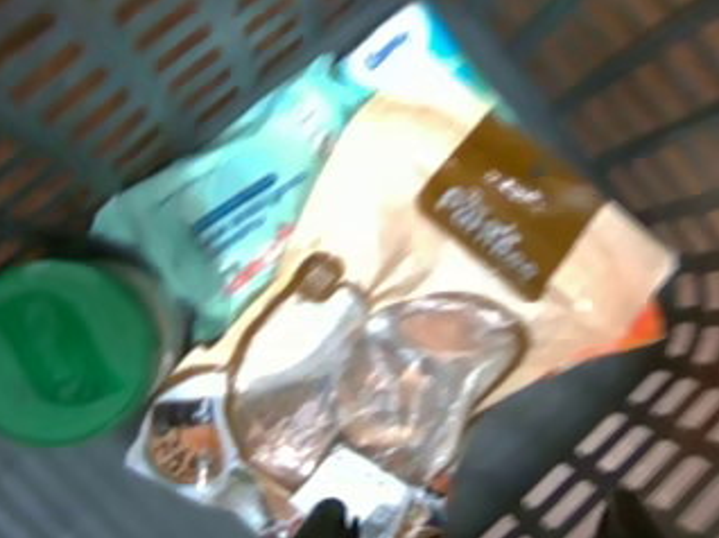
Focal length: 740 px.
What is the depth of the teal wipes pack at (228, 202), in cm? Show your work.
Real size ≈ 12.1 cm
Endpoints: (158, 273), (348, 82)
Size in the image = √((348 - 158)² + (273 - 82)²) = 269 px
Distance from the camera = focal length · real size / size in the image = 740 · 12.1 / 269 = 33.3 cm
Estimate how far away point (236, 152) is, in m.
0.329
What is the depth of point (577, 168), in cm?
36.9
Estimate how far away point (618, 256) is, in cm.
34.7
